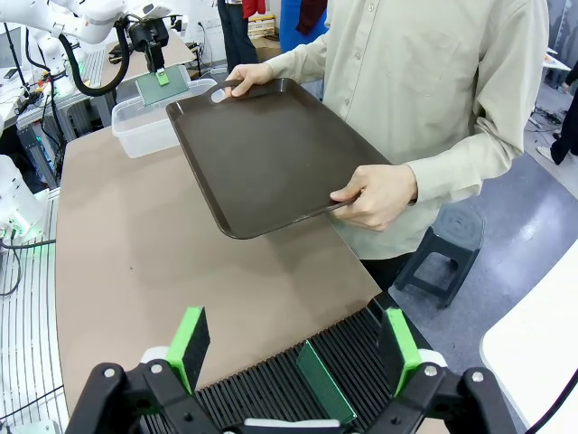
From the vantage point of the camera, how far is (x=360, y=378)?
0.444 meters

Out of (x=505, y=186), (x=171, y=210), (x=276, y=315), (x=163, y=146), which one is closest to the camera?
(x=276, y=315)

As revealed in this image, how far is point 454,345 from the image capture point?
4.312ft

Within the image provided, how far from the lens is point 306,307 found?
0.542 metres

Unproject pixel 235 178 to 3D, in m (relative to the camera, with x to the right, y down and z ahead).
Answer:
(-0.085, -0.076, 0.500)

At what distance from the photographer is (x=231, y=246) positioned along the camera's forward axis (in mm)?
627

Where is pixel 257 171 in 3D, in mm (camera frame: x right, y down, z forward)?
(-50, -89, 514)

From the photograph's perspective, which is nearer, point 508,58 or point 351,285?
point 508,58

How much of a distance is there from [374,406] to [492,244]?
1730 millimetres

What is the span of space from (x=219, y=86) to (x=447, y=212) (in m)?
1.165

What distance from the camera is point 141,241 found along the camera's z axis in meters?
0.630

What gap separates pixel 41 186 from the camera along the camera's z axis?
2.053 metres

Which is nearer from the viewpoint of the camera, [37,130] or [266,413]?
[266,413]

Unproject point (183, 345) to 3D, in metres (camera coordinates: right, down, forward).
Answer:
(-0.039, 0.044, 0.110)

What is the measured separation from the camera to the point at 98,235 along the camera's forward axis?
637 mm

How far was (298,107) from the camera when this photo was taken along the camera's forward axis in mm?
659

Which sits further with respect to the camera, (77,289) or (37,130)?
(37,130)

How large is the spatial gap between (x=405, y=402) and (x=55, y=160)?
2702 millimetres

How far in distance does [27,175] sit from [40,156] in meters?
0.747

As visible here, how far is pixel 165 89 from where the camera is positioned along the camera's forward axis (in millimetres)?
691

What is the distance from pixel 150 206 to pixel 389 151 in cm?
52.9

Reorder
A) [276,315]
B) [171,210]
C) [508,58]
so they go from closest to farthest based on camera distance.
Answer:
[508,58] < [276,315] < [171,210]

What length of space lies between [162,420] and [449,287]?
53.86 inches
